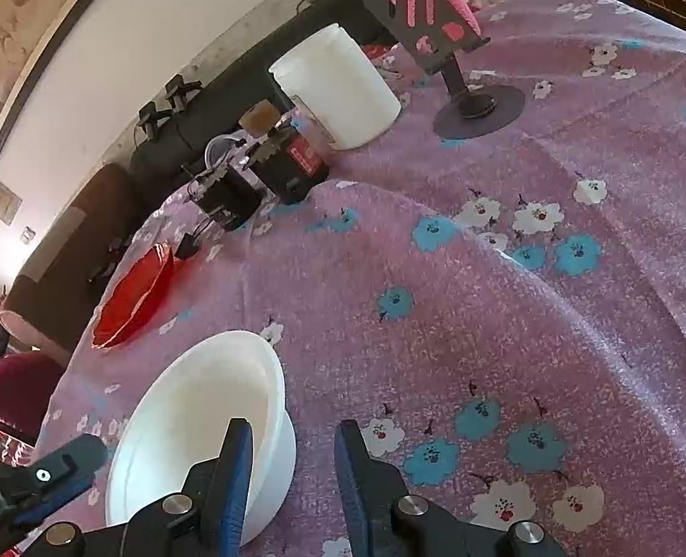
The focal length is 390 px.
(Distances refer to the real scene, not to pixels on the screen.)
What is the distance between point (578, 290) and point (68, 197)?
98.08 inches

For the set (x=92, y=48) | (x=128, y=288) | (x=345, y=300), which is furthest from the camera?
(x=92, y=48)

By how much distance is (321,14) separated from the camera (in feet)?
3.829

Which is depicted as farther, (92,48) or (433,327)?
(92,48)

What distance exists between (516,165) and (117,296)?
50.5cm

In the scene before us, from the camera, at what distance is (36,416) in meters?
1.206

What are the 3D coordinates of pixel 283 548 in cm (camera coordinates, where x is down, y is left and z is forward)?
(12.1, 2.3, 14.4)

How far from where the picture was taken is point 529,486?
11.2cm

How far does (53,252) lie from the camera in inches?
49.29

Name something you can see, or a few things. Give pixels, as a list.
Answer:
- large framed painting [23,12]

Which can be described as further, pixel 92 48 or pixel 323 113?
pixel 92 48

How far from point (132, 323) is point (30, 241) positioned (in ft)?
8.495

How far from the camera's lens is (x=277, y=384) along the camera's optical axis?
6.08 inches

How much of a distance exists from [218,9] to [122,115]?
71.4 centimetres

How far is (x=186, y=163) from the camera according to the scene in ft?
4.883

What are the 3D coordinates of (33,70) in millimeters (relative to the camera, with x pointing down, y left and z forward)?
(-1135, 1471, 1286)

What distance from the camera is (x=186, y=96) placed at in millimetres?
1459

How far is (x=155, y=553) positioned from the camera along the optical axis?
5.2 centimetres
